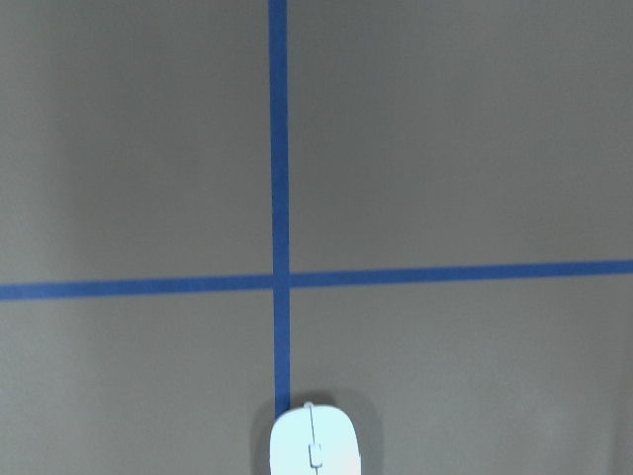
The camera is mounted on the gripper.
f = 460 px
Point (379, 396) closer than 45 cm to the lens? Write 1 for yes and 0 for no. 1
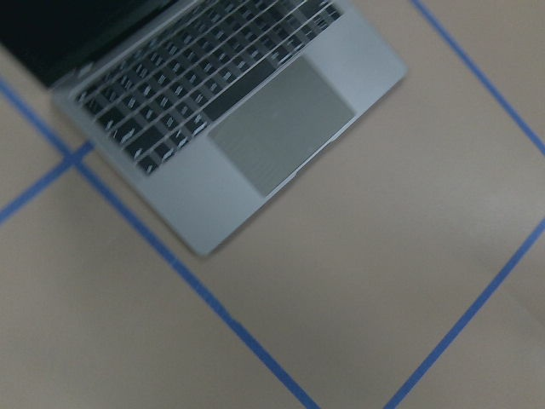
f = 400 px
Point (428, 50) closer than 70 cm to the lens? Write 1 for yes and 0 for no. 1
